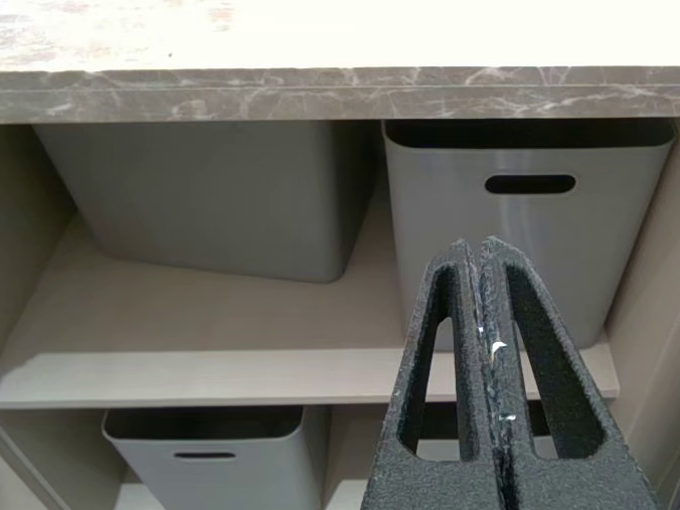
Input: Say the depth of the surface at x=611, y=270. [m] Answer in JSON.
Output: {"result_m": 0.645}
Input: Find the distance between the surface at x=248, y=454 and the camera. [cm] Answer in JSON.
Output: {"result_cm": 86.5}
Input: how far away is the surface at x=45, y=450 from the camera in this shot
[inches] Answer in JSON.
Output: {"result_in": 35.4}
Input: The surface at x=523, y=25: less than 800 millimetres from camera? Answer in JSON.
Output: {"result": true}
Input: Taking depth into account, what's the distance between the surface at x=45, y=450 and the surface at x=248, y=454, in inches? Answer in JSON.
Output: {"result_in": 10.6}
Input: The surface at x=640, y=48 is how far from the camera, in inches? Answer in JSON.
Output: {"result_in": 15.7}
